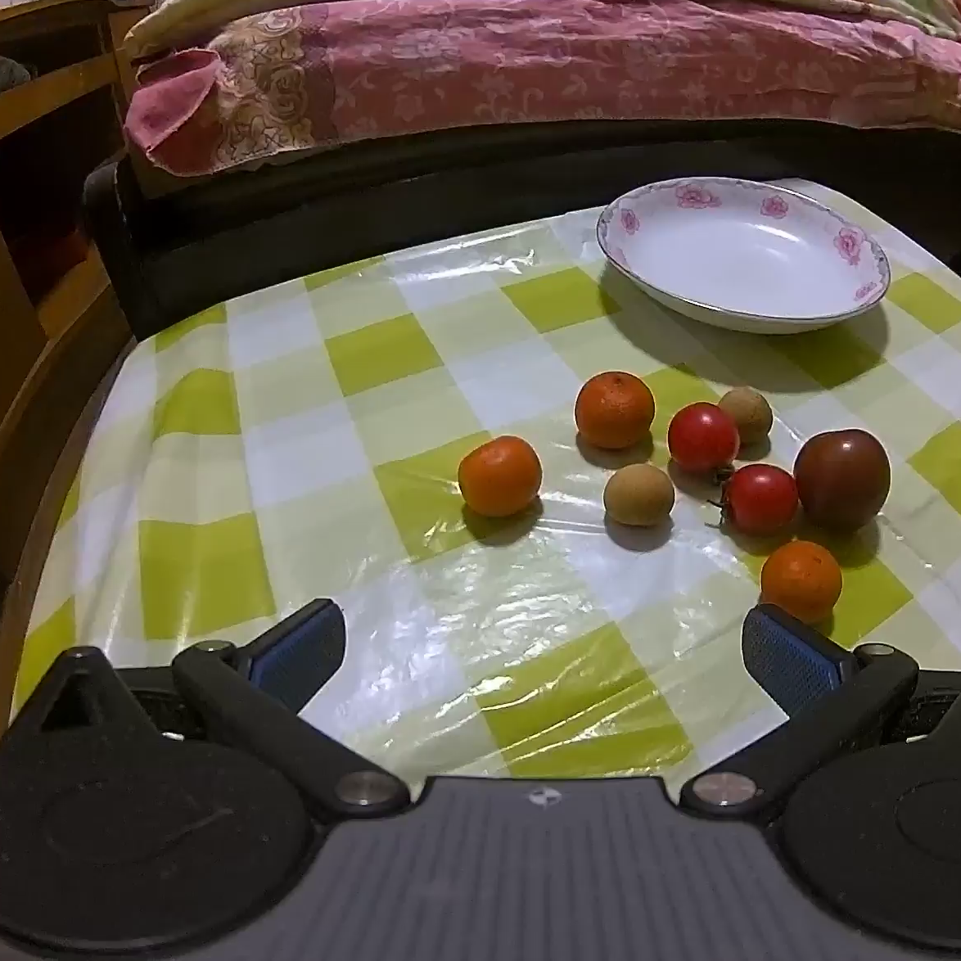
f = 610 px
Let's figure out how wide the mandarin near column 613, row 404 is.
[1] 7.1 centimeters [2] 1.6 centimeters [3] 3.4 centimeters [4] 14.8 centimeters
[3] 3.4 centimeters
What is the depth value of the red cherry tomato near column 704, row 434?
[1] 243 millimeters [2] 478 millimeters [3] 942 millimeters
[1] 243 millimeters
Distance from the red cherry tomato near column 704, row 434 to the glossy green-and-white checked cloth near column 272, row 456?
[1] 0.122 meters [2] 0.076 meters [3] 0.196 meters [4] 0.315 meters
[3] 0.196 meters
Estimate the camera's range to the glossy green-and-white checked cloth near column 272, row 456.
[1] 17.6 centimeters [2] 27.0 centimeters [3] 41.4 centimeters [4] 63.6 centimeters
[2] 27.0 centimeters
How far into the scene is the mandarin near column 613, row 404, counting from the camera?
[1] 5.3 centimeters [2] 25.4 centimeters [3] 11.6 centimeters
[2] 25.4 centimeters
